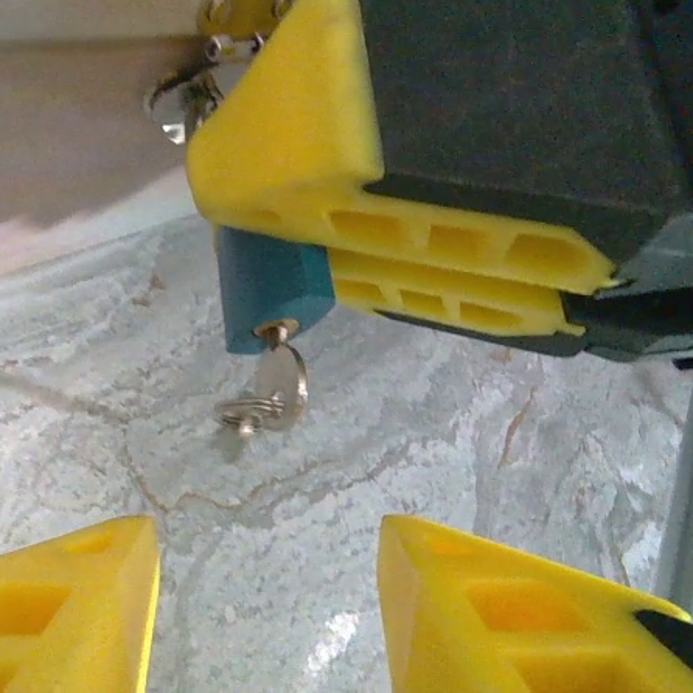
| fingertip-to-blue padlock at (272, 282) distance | 41 millimetres |
